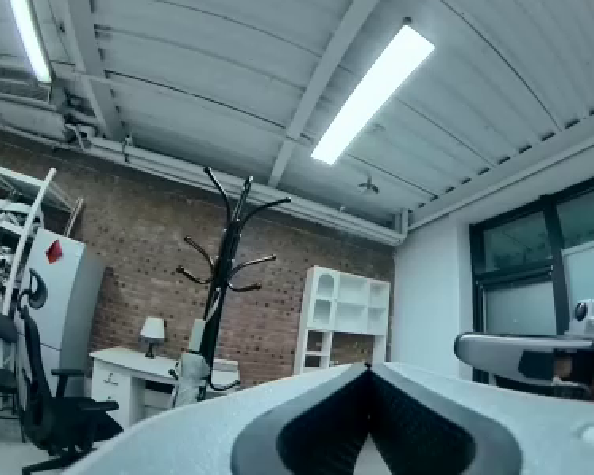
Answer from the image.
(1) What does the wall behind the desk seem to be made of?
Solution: Brick
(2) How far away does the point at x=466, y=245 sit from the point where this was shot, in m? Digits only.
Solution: 2.20
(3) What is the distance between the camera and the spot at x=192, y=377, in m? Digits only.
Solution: 0.63
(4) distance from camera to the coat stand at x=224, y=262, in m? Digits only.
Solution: 0.78
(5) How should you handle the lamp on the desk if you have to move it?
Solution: Grip it gently by its base or stem and keep it upright, so the shade isn't crushed.
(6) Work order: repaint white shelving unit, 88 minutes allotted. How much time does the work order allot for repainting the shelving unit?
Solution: 88 minutes
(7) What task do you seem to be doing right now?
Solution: No clear task is under way; my gripper is just in view in a furnished room, with nothing evidently held.
